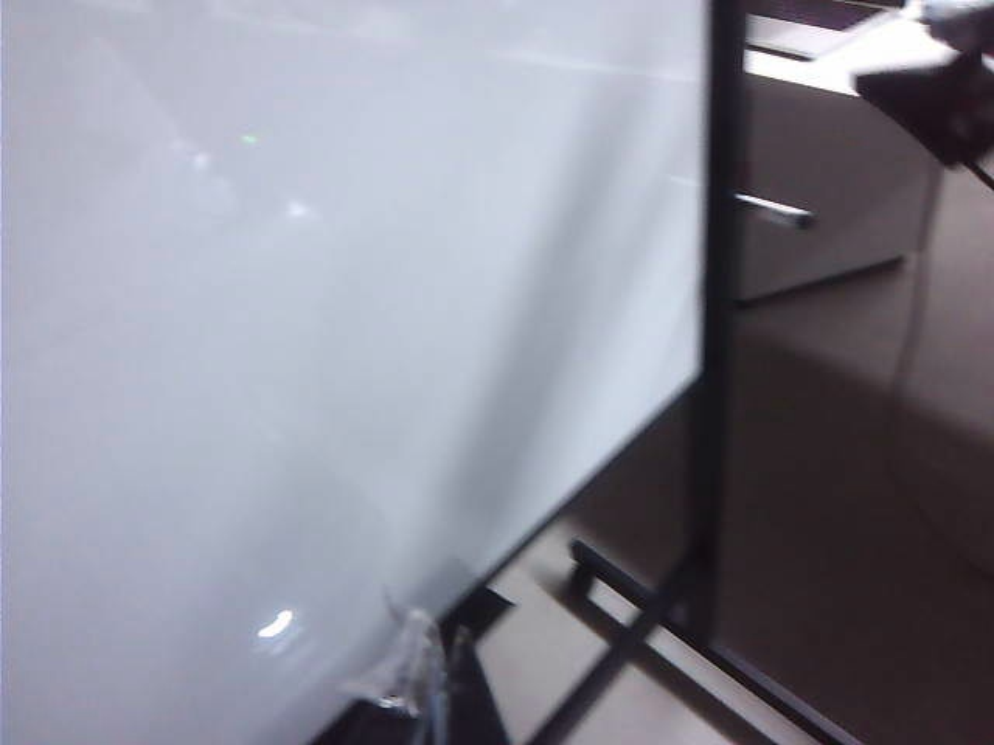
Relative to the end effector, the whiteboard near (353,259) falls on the left.
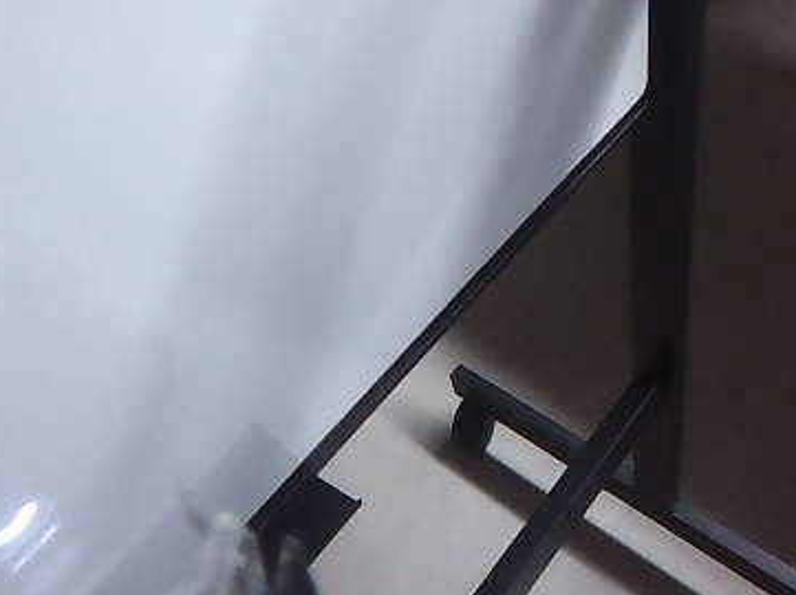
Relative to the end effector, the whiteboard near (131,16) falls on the left.
